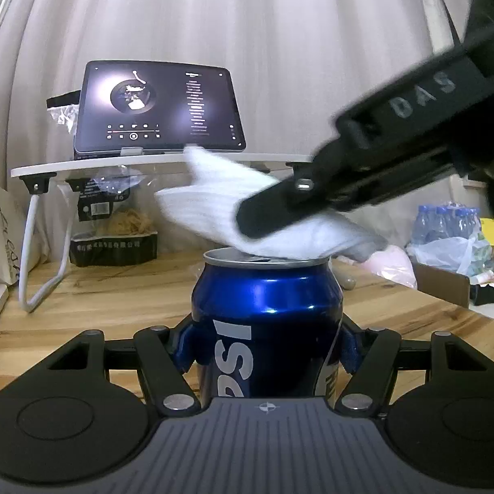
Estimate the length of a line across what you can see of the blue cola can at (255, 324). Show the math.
Real span ≈ 5.7 cm
Edges: (194, 326), (340, 322)
Span in the image = √((340 - 194)² + (326 - 322)²) = 146 px
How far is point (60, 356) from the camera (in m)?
0.072
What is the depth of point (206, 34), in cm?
64.2
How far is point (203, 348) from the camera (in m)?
0.111
